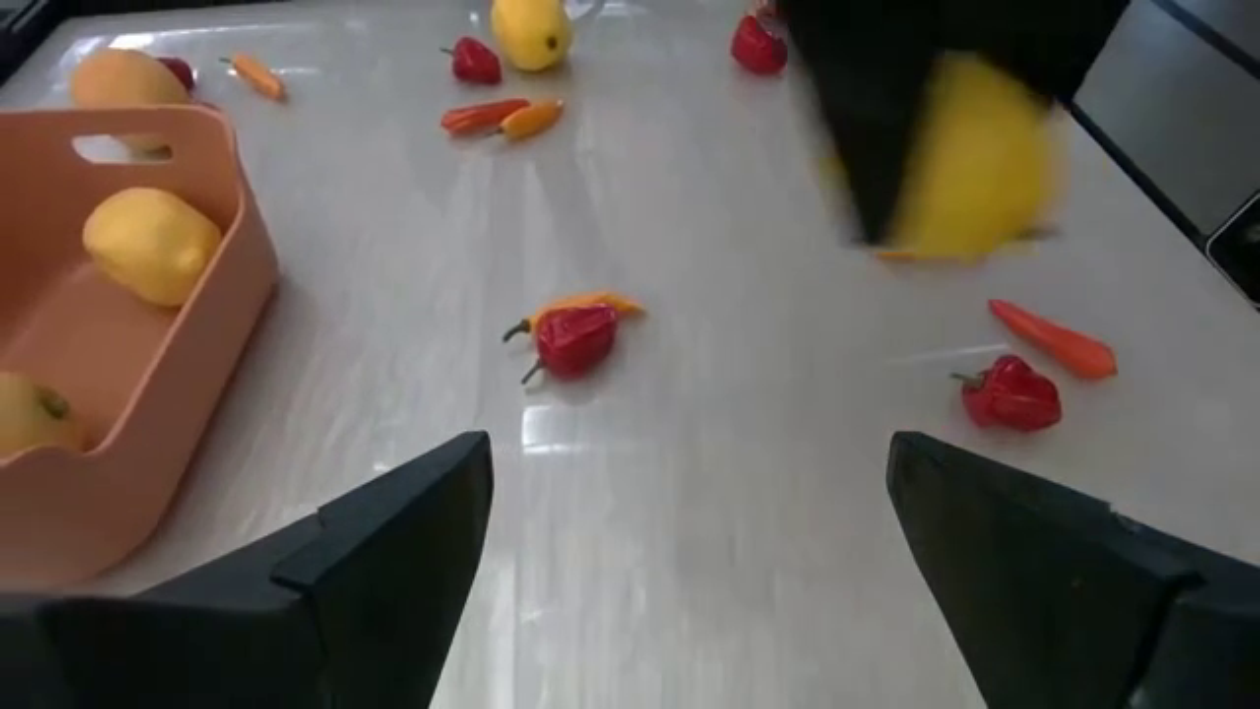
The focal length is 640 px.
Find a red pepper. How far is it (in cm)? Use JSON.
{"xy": [1008, 392], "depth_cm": 23.9}
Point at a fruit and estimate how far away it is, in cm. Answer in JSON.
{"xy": [150, 239], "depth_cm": 28.2}
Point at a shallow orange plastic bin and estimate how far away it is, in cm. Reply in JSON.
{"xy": [71, 522], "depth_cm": 20.7}
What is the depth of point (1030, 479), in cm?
8.5
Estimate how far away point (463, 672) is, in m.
0.211
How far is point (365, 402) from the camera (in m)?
0.280
